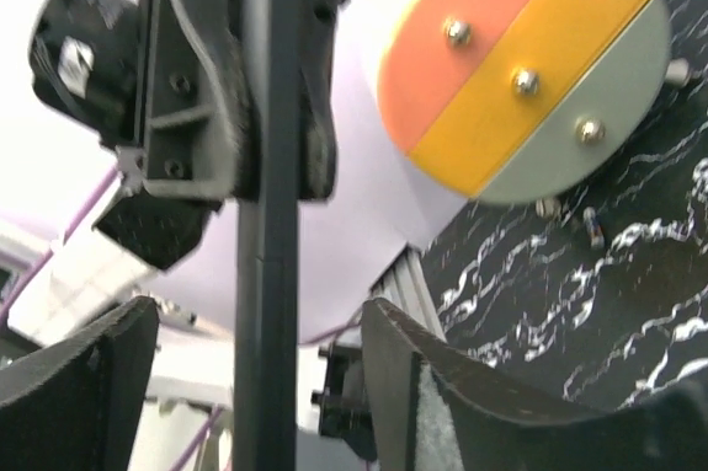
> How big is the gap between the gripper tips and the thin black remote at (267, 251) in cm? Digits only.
3.5
